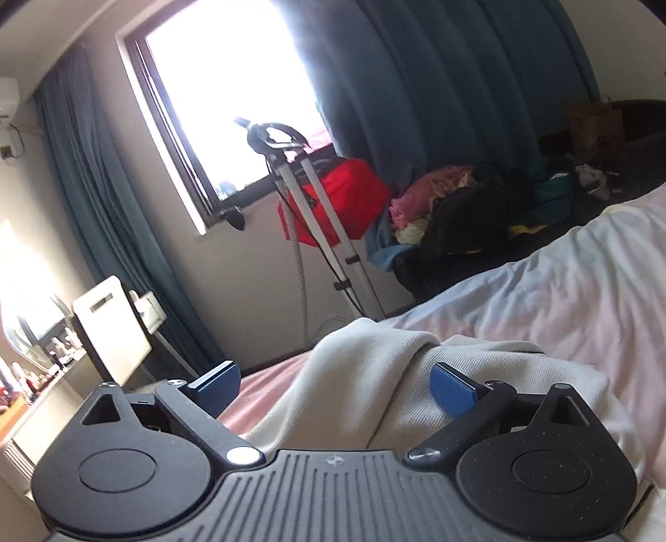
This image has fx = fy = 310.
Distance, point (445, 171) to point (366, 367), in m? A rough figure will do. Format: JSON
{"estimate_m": 1.20}

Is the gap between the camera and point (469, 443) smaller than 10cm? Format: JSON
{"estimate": true}

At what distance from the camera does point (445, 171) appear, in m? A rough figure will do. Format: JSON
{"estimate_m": 1.17}

